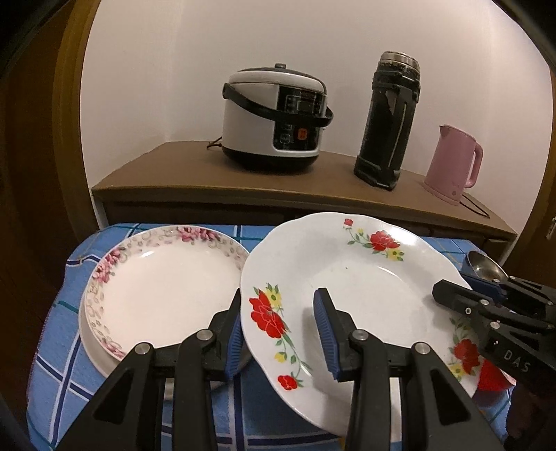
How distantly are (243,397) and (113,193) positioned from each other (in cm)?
36.7

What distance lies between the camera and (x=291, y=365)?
0.280 ft

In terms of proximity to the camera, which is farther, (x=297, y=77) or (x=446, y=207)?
(x=446, y=207)

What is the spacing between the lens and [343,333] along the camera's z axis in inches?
3.11

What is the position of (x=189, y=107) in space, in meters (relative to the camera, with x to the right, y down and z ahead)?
(-0.289, -0.419, 0.541)

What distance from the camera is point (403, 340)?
116mm

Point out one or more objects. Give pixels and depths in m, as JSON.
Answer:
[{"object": "big plate", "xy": [351, 278], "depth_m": 0.157}, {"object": "wooden sideboard", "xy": [243, 177], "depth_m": 0.355}]

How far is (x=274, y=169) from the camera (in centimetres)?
38.9

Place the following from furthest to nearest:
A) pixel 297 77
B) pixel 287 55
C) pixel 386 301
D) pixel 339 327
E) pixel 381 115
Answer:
1. pixel 287 55
2. pixel 381 115
3. pixel 297 77
4. pixel 386 301
5. pixel 339 327

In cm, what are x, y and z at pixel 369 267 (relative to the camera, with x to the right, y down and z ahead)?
(7.6, 2.5, 16.8)

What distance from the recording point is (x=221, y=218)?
1.123 ft

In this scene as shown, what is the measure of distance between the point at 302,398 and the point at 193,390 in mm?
46

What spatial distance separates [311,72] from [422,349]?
0.733 m

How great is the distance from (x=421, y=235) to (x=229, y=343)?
477 mm

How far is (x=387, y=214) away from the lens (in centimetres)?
36.7

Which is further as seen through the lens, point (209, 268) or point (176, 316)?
point (209, 268)

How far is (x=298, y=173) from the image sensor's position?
411 millimetres

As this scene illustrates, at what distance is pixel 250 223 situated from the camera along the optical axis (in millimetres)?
352
